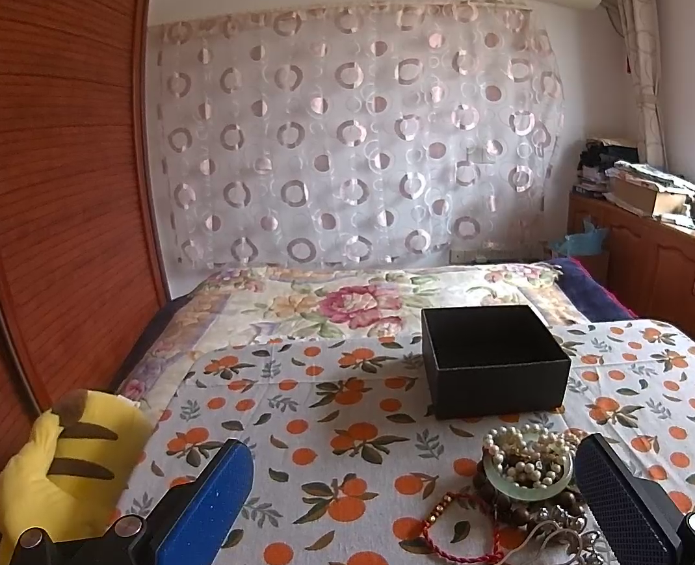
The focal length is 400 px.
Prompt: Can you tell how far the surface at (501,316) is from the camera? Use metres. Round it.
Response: Approximately 0.4 m.

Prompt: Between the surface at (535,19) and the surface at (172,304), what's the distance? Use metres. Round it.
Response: Approximately 2.3 m.

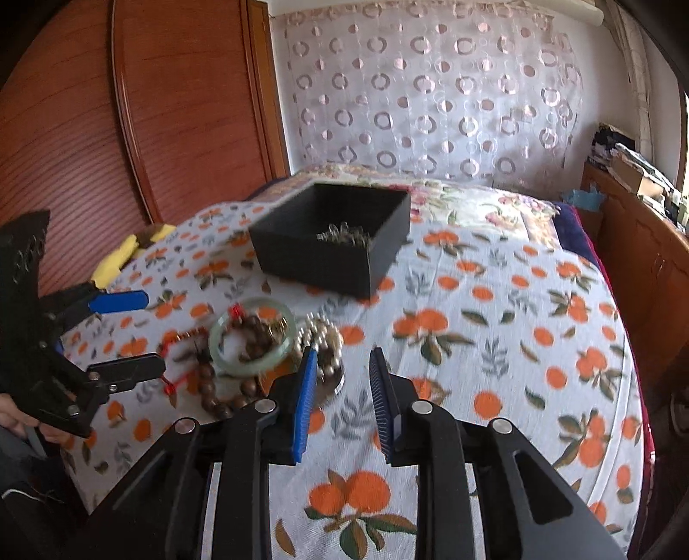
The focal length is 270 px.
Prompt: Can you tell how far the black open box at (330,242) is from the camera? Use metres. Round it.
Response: Approximately 0.2 m.

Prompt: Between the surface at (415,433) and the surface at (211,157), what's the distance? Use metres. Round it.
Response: Approximately 1.2 m.

